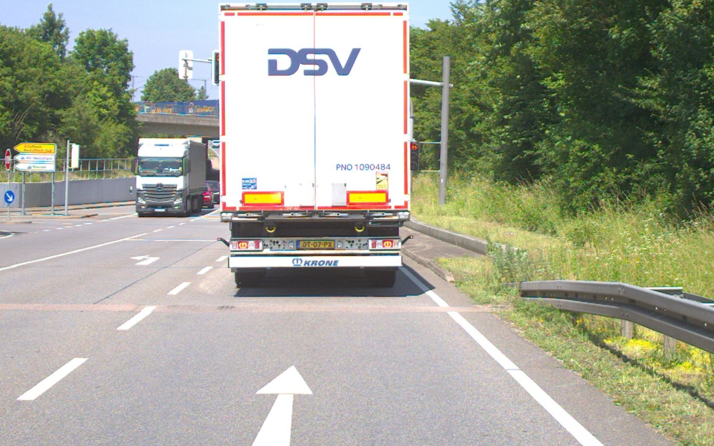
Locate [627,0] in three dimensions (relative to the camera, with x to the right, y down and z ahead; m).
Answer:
(5.56, -4.54, 35.32)

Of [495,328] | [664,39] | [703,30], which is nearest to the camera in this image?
[495,328]

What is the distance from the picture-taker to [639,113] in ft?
131

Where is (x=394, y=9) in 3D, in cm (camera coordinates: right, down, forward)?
(50, -281, 2275)

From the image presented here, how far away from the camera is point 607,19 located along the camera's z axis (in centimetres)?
3937

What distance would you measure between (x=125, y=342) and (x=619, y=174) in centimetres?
2272

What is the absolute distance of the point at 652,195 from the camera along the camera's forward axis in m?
36.7

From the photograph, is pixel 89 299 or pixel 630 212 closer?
pixel 89 299

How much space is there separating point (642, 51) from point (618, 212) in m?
3.96

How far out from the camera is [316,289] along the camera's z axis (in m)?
25.2

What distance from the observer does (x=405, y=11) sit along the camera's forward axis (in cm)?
2279

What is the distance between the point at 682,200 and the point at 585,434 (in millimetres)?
24216

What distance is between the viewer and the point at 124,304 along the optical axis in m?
21.4

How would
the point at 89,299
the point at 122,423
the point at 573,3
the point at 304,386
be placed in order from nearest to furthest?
the point at 122,423 → the point at 304,386 → the point at 89,299 → the point at 573,3

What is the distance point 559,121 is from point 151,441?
4076 centimetres

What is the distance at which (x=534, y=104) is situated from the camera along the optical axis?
5210 cm

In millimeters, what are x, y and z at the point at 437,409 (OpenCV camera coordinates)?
(544, 1265, 11727)

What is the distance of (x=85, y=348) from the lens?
52.0 ft

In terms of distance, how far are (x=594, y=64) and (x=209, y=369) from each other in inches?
1134

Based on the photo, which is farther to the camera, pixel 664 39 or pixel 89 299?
pixel 664 39

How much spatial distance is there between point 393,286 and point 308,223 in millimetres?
1709

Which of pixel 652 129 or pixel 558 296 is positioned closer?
pixel 558 296

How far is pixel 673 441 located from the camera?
10281mm
